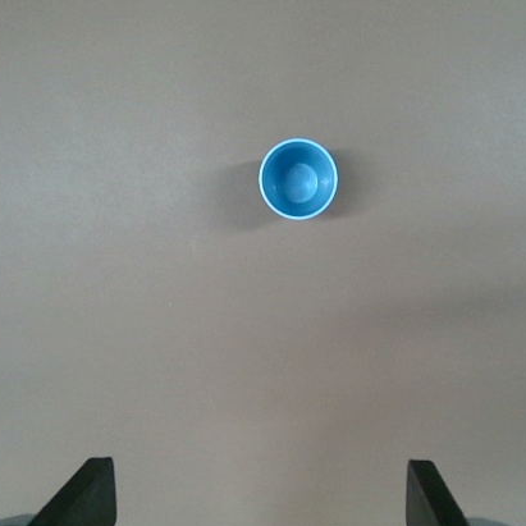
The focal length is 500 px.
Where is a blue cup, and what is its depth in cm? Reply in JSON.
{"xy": [297, 172], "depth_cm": 57.2}
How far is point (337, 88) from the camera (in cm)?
57.5
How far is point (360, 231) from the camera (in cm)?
60.8
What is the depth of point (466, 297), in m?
0.626
